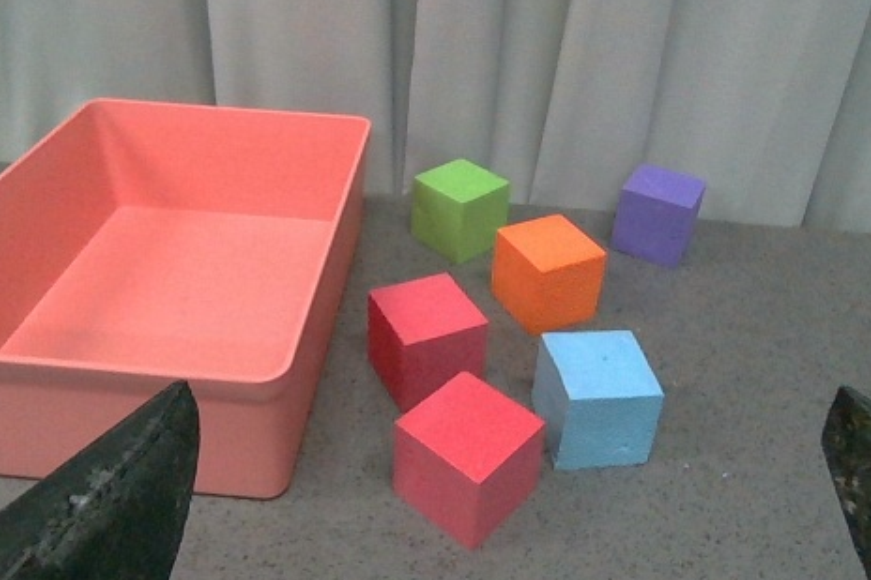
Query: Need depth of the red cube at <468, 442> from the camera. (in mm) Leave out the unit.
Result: 396
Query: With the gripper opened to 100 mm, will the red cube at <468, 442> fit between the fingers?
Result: Yes.
